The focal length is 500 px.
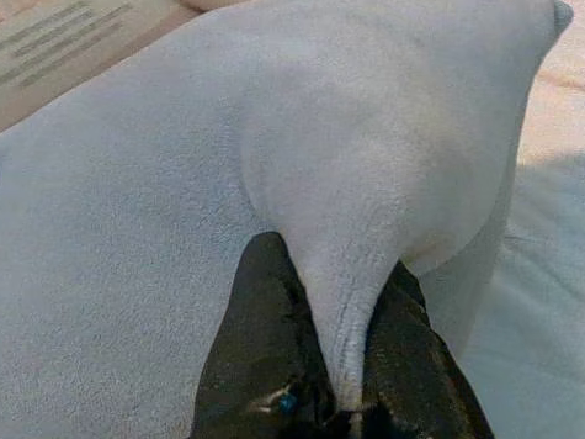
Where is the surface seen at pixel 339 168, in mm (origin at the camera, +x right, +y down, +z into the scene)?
(8, -9, 84)

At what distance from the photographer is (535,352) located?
0.244m

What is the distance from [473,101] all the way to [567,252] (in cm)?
20.1

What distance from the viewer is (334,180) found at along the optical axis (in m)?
0.082

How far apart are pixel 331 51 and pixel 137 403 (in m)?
0.092

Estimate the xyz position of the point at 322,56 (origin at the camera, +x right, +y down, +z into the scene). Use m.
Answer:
(0.007, -0.040, 0.124)

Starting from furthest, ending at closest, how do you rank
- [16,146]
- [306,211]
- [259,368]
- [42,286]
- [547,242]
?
1. [547,242]
2. [16,146]
3. [42,286]
4. [306,211]
5. [259,368]

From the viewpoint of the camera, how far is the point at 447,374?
6.3 centimetres

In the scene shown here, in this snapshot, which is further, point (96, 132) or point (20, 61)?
point (20, 61)

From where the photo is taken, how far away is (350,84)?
0.108m

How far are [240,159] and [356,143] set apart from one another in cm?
3.3

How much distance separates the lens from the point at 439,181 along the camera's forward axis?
8.2cm

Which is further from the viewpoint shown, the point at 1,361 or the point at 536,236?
the point at 536,236

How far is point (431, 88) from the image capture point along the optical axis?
0.111 metres

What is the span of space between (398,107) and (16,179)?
110 mm

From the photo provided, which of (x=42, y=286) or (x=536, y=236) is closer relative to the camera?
(x=42, y=286)

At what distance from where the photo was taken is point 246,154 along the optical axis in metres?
0.111

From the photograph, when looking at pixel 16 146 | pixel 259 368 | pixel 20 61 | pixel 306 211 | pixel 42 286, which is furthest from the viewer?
pixel 20 61

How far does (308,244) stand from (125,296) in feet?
0.154

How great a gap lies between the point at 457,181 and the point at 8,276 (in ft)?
0.335

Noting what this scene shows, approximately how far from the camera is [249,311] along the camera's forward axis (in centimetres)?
6.8

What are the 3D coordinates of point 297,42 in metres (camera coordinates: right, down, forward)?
(0.001, -0.047, 0.132)

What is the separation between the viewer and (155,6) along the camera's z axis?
0.996 meters
